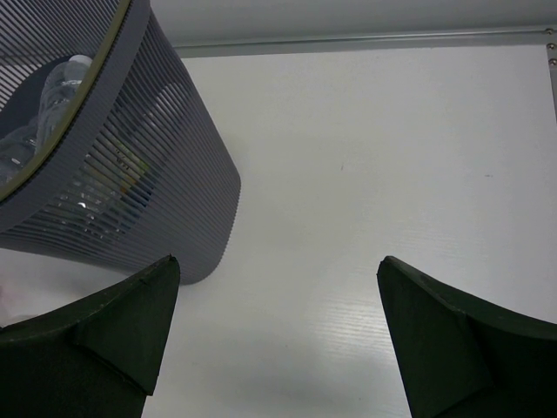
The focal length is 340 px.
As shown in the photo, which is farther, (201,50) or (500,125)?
(201,50)

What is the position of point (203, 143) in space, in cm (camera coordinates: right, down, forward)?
(-8.5, -7.3, 35.5)

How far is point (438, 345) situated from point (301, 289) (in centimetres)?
34.1

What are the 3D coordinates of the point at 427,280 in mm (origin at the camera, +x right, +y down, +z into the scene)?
(47, 22, 112)

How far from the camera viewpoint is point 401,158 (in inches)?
18.37

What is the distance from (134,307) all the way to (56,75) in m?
0.33

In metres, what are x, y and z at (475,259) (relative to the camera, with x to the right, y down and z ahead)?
(0.224, 0.054, 0.400)

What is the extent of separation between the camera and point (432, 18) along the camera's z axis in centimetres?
55.2

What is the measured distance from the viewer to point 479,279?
1.283ft

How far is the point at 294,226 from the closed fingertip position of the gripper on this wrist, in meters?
0.31

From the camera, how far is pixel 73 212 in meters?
0.23

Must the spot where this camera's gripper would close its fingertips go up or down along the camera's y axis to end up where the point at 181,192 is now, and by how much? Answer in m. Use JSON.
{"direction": "up", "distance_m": 0.041}

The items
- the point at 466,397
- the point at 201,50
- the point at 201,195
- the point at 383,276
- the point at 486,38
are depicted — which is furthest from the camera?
the point at 201,50

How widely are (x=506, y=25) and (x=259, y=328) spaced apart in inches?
23.49

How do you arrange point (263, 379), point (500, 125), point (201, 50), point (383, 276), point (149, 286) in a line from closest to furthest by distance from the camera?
point (149, 286)
point (383, 276)
point (263, 379)
point (500, 125)
point (201, 50)

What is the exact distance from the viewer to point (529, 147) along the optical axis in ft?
1.43

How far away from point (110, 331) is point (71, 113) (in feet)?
0.50

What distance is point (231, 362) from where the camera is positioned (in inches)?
16.29

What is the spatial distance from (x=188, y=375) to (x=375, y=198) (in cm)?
32.6

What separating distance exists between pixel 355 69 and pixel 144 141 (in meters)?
0.39

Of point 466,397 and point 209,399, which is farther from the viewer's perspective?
point 209,399

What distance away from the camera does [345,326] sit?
15.84 inches

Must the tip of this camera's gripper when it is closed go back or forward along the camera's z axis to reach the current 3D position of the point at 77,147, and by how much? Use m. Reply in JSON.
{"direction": "forward", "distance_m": 0.048}

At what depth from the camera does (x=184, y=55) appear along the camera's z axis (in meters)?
0.64

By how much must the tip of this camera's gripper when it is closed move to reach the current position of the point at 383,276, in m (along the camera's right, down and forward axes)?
(0.044, 0.005, -0.006)

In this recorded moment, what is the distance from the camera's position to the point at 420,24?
566mm

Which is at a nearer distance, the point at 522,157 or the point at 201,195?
the point at 201,195
